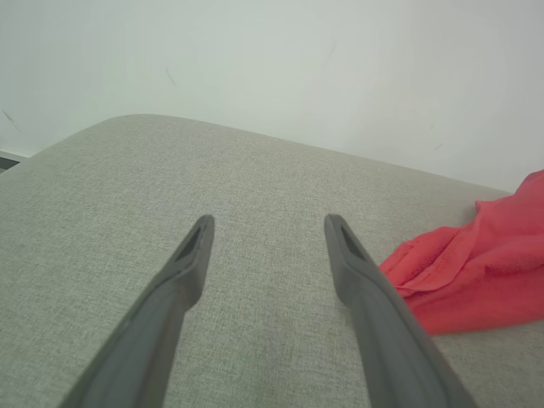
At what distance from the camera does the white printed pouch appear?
not in this picture
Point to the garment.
x=514, y=255
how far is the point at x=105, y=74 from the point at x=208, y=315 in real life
60.7 cm
